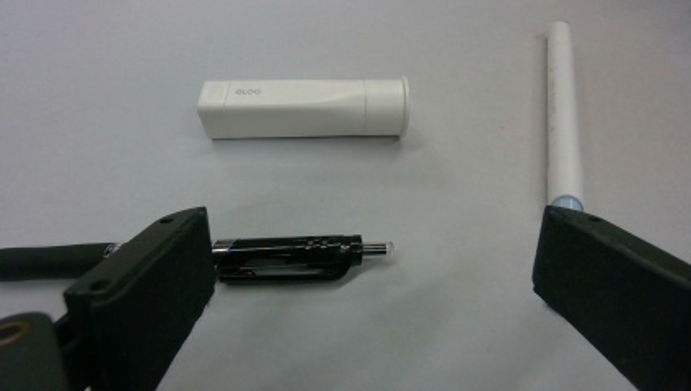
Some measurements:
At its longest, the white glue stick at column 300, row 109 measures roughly 3.5 inches.
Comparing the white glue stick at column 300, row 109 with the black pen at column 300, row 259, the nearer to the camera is the black pen.
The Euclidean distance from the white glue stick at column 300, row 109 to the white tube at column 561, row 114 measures 5.1 inches.
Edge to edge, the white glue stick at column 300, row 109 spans 0.9 inches.
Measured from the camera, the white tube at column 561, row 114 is 6.9 inches away.
